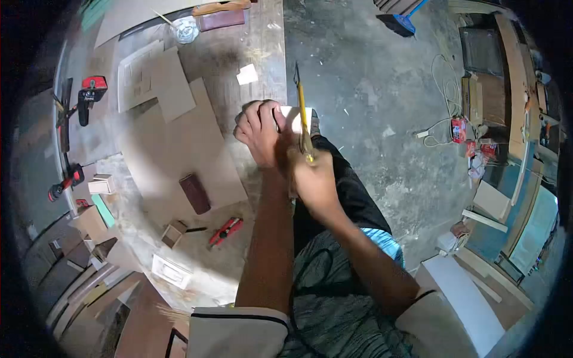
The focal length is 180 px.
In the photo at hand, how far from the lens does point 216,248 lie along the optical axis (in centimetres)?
49.8

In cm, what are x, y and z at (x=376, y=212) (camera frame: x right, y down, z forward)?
(28.7, 9.2, 56.8)

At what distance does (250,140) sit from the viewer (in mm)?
363

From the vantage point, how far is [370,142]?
1246 mm

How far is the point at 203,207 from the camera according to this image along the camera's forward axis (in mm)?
421

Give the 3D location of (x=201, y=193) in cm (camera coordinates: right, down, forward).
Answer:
(-21.8, 2.1, 41.0)

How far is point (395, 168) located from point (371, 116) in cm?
49.0

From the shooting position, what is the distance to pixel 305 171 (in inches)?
10.28

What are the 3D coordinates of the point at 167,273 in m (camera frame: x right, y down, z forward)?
(-0.490, 0.350, 0.542)

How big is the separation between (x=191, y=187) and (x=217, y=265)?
11.36 inches

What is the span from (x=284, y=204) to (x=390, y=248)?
14.18 inches

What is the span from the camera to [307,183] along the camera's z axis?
0.842ft

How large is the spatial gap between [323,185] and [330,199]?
2.3 cm

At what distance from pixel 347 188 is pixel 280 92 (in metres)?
0.418

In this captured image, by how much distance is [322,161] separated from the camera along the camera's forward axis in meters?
0.283

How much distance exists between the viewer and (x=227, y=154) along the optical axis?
1.322ft

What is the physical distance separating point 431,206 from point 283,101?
1.969m

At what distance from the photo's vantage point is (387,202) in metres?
1.430
